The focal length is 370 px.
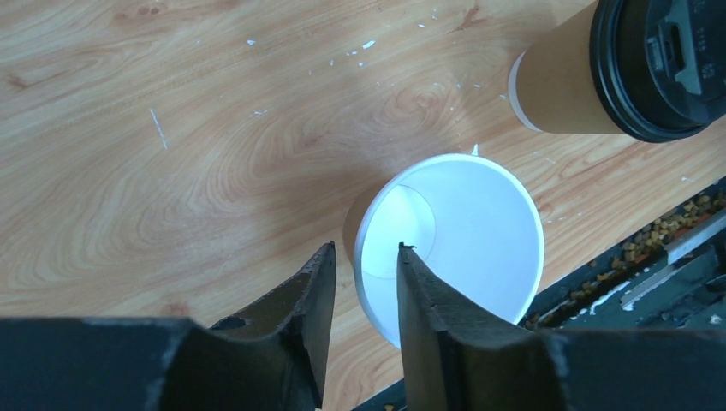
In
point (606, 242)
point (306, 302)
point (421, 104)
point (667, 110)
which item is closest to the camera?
point (306, 302)

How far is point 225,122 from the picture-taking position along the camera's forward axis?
0.212 meters

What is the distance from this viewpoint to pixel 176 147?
206 millimetres

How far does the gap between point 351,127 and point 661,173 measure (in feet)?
0.866

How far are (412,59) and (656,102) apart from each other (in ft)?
0.440

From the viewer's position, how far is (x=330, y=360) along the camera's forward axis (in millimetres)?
241

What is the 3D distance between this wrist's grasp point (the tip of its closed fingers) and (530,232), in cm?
7.6

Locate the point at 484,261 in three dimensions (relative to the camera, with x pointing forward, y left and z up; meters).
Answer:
(0.195, -0.060, -0.028)

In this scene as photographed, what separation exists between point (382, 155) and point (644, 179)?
0.737ft

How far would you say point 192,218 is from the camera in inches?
8.32

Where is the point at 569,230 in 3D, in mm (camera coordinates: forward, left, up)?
(283, -154, -17)

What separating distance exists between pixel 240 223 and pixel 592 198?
0.260 meters

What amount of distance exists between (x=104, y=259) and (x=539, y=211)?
0.283m

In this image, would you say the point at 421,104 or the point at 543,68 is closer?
the point at 543,68

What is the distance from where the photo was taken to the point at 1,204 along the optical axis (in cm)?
18.7

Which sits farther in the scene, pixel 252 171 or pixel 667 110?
pixel 252 171

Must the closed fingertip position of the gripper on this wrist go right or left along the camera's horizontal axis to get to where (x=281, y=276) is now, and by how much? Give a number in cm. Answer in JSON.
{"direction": "left", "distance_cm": 5.3}

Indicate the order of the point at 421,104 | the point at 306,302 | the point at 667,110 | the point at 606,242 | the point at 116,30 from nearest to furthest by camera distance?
the point at 306,302, the point at 667,110, the point at 116,30, the point at 421,104, the point at 606,242

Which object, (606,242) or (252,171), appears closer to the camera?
(252,171)

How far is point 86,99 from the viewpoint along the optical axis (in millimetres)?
192

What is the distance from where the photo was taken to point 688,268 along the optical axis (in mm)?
322

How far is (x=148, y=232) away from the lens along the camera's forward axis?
0.206 metres

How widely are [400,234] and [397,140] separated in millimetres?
60

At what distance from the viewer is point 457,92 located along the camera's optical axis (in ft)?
0.815

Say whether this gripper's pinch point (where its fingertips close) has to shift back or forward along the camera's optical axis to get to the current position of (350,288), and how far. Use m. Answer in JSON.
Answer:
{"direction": "forward", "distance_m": 0.090}

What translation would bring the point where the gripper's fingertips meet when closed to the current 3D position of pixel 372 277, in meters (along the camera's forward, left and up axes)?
(0.079, -0.003, -0.025)

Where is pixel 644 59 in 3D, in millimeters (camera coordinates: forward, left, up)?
(159, -119, 65)
